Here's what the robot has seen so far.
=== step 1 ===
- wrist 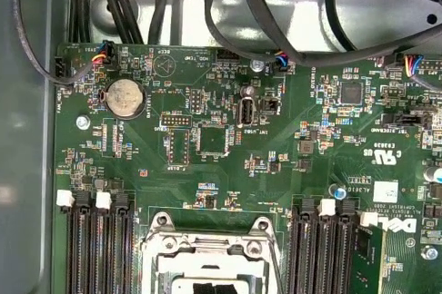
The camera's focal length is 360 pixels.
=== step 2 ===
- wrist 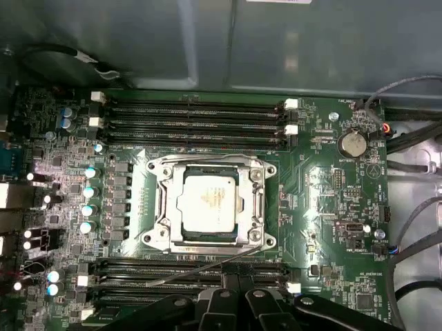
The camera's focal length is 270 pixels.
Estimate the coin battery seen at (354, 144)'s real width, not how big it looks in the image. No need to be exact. roughly 0.02 m
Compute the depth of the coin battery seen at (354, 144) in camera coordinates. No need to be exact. roughly 0.22 m
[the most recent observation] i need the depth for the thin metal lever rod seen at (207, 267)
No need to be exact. roughly 0.21 m
